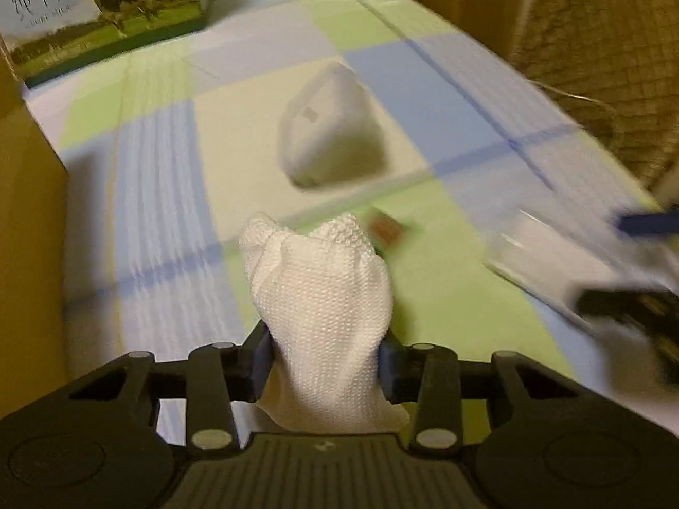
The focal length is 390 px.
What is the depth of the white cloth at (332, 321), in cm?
13.7
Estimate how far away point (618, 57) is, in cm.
48.0
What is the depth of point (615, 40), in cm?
46.8
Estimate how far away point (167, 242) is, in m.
0.231
